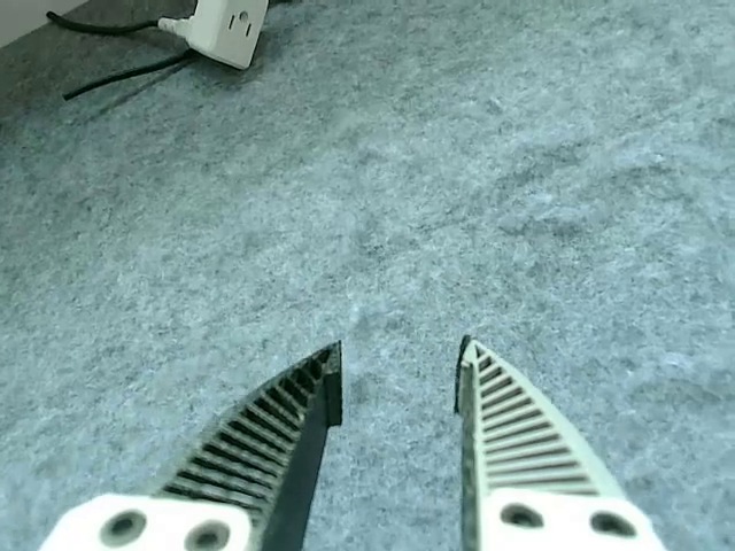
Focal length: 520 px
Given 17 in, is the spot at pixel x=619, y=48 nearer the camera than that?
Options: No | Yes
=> Yes
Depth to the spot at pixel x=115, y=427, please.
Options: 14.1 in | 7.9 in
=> 7.9 in
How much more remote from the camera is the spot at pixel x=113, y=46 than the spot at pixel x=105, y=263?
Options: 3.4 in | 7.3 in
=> 3.4 in
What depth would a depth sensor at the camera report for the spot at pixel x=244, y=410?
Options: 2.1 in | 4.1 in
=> 4.1 in
